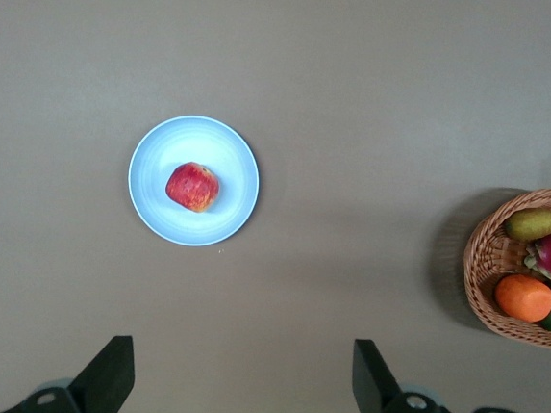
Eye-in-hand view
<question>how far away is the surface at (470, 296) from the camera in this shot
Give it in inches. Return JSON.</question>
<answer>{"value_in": 22.6}</answer>
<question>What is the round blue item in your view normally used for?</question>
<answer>It is a plate, normally used for serving or holding food.</answer>
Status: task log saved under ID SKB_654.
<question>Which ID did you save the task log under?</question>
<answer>SKB_654</answer>
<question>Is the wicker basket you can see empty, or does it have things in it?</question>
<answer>It has things in it</answer>
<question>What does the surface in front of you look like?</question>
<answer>A plain, smooth grey surface</answer>
